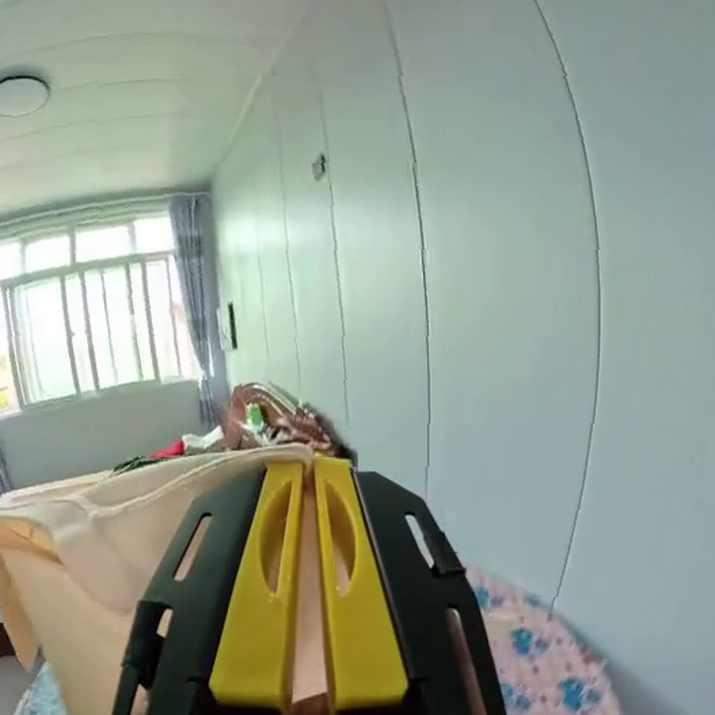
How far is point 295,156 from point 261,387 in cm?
158.9

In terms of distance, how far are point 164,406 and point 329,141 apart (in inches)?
118.33

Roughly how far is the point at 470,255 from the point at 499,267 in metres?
0.112

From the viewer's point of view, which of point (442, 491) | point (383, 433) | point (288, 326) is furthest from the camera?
point (288, 326)

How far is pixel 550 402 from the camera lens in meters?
0.885

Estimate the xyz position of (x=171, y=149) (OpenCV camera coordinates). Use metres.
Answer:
(-1.452, -1.848, 2.847)

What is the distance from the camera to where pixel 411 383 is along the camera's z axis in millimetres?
1349

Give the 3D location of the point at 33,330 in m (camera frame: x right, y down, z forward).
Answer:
(-3.282, -0.543, 3.131)

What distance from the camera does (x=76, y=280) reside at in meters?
3.363

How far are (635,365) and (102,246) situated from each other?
4416mm

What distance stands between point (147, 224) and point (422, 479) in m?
3.886

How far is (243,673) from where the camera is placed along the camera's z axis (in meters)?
0.047

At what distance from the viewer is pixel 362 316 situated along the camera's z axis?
5.199 ft

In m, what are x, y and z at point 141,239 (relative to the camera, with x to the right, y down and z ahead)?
(-2.182, -1.375, 3.647)

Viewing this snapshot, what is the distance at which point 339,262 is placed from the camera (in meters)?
1.693

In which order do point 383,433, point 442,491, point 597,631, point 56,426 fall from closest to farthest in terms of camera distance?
point 597,631 → point 442,491 → point 383,433 → point 56,426

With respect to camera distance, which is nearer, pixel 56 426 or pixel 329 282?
pixel 329 282

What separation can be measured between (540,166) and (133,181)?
366.9 centimetres

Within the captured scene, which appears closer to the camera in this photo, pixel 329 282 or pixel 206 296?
pixel 329 282

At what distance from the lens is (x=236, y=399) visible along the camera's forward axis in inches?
130.90

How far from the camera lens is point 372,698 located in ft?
0.149

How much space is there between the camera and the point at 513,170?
0.926 m

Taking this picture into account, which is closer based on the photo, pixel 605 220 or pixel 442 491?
pixel 605 220
